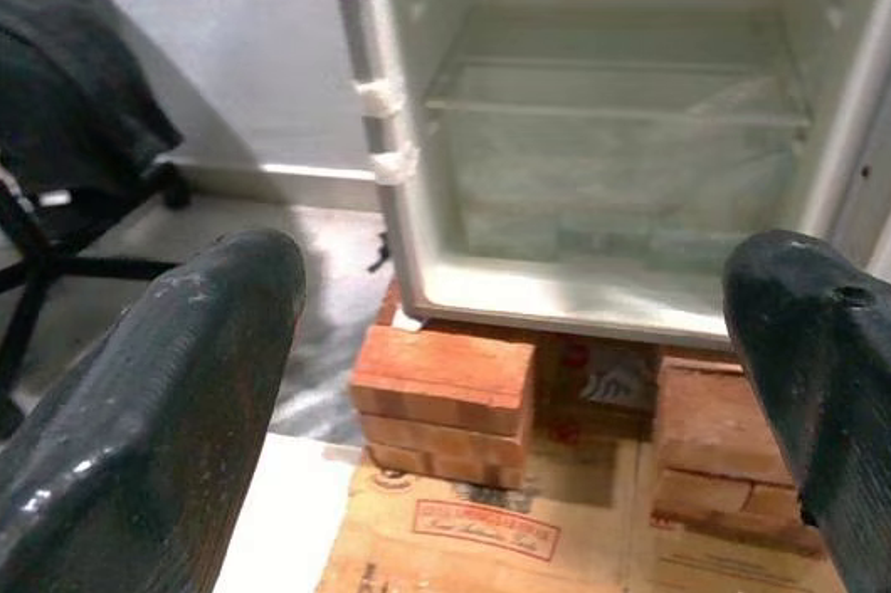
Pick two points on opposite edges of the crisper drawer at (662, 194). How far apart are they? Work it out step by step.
Real span: about 35.1 cm
Edges: (456, 186), (781, 199)
Span in the image = sqrt((781 - 456)^2 + (199 - 186)^2) = 325 px
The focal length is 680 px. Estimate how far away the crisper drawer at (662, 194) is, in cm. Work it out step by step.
Distance = focal length * real span / span in the image = 680 * 35.1 / 325 = 73.4 cm
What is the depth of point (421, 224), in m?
0.746
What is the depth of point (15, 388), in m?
1.016
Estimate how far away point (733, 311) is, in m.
0.097
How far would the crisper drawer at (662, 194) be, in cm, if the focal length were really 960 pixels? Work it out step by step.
Distance = focal length * real span / span in the image = 960 * 35.1 / 325 = 103.7 cm
